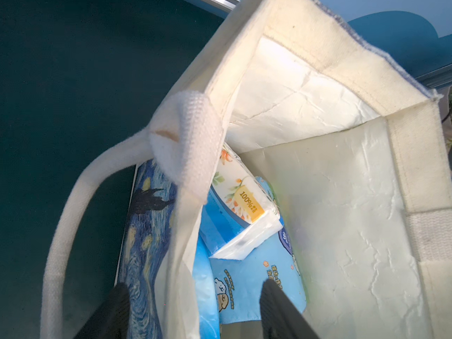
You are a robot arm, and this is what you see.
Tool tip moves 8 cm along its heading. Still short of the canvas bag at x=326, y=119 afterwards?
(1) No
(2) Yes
2
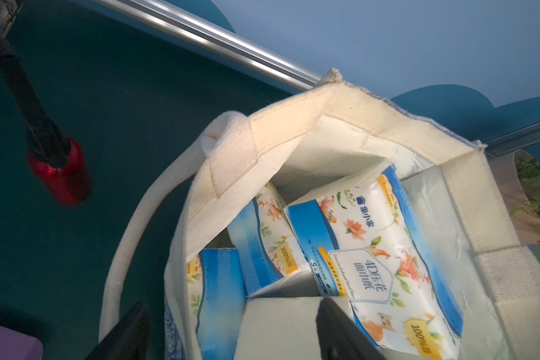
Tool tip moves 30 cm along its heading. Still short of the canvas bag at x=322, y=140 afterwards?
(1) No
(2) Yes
1
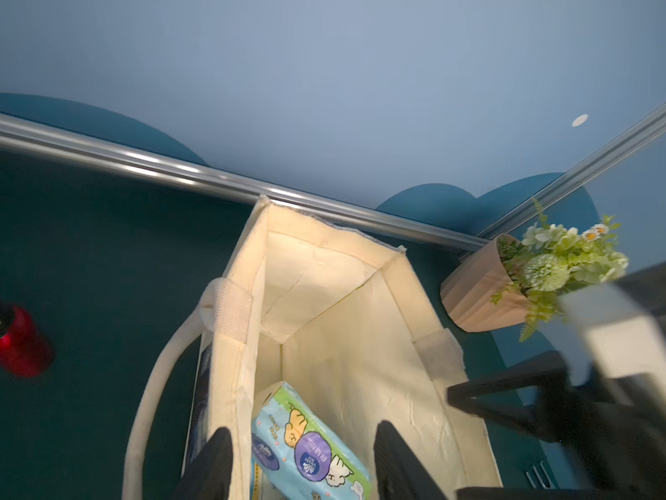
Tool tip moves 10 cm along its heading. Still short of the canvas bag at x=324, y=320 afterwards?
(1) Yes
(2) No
1
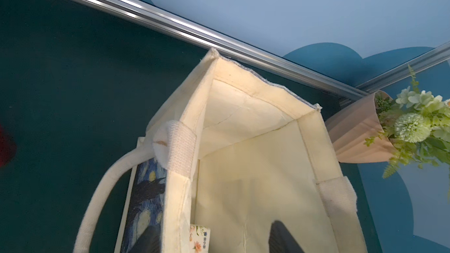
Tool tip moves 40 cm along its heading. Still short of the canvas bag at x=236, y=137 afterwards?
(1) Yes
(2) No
2
